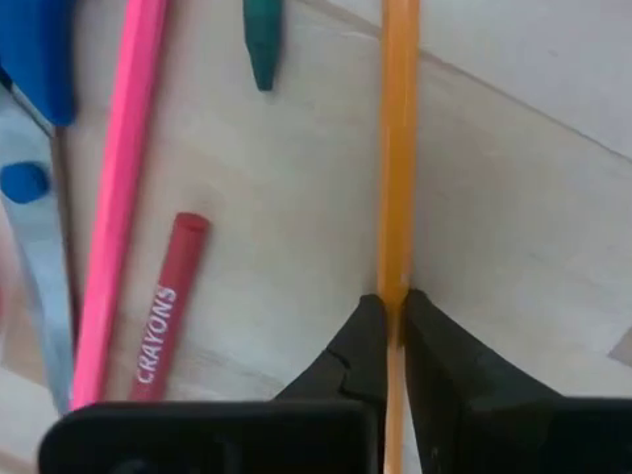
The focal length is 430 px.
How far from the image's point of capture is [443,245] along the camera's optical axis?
96 mm

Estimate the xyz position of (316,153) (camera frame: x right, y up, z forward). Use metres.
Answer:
(0.000, 0.018, 0.093)

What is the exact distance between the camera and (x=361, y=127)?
0.294 ft

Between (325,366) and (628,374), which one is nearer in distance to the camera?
(325,366)

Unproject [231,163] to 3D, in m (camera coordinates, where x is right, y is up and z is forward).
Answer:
(-0.018, 0.016, 0.096)

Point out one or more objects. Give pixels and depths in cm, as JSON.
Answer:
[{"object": "red crayon", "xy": [163, 324], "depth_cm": 11.0}, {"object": "thin orange pencil", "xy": [396, 145], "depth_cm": 9.0}, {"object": "long pink pen", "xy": [121, 184], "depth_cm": 10.0}]

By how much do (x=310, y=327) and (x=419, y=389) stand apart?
1.44 inches

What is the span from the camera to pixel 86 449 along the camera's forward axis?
0.124ft

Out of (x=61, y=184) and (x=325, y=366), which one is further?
(x=61, y=184)

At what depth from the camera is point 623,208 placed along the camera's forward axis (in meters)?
0.087

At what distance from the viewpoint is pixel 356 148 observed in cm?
9.1

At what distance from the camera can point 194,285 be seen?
10.8cm

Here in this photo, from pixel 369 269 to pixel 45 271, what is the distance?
80 mm

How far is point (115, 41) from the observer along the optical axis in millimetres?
91

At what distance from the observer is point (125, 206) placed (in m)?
0.102

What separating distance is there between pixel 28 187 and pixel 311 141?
0.066m

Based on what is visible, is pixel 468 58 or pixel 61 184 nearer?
pixel 468 58

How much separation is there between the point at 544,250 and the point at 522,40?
0.147 ft
